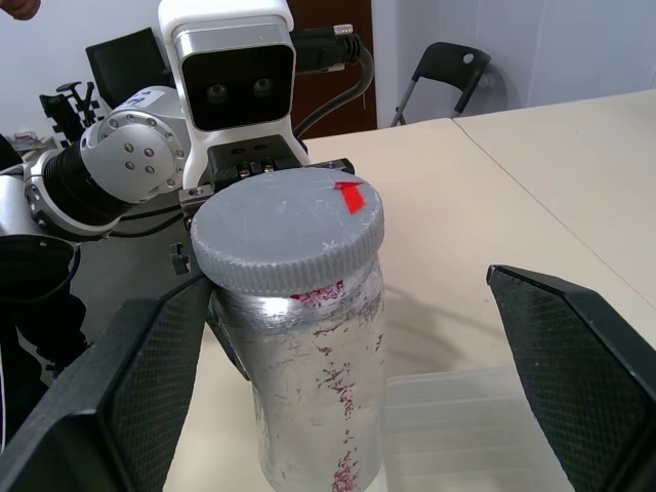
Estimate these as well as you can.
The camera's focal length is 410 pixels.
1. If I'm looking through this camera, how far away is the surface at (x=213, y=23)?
13.2 cm.
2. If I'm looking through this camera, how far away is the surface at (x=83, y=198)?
26.5 cm.
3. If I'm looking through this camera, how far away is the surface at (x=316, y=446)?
10.9 cm.
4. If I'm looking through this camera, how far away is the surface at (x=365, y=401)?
10.8 cm.
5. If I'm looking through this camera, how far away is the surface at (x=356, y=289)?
9.2 cm.
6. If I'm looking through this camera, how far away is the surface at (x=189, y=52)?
13.0 cm.
